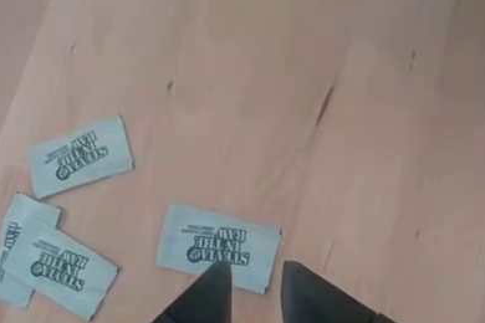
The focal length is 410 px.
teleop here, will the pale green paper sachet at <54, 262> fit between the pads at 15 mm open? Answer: Nope
